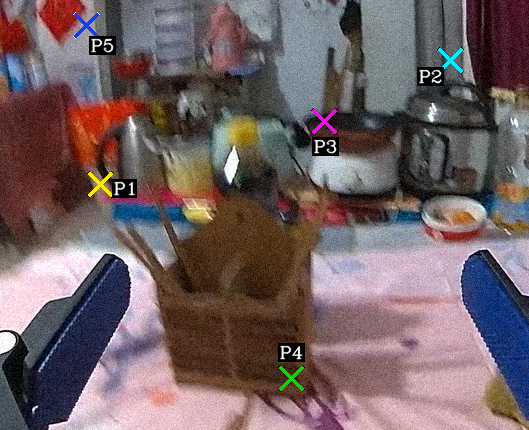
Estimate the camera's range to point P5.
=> Around 214 centimeters.
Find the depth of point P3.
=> Around 103 centimeters.
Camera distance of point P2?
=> Around 202 centimeters.
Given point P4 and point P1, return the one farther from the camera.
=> Point P1.
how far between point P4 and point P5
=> Around 246 centimeters.
